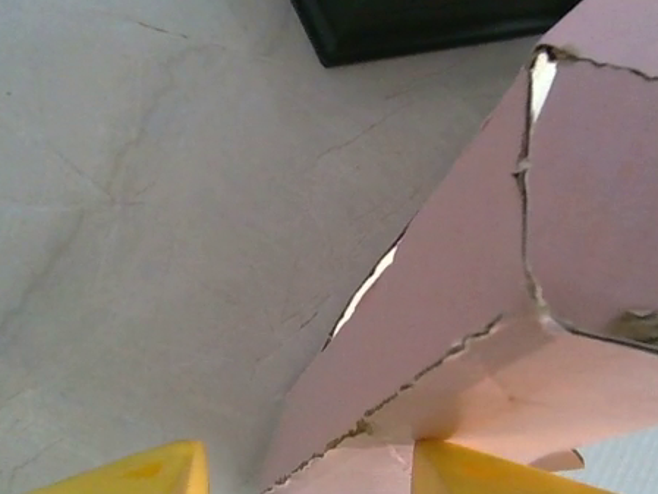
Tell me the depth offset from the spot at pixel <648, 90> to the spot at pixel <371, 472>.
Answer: 1.8 inches
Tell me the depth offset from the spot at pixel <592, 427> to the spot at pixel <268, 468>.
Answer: 2.9 inches
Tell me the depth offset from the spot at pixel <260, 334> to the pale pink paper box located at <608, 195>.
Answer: -4.3 inches
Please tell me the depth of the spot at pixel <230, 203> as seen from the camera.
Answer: 7.4 inches
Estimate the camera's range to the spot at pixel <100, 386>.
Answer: 6.0 inches
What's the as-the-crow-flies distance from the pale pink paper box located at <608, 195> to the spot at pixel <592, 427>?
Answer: 1.4 inches
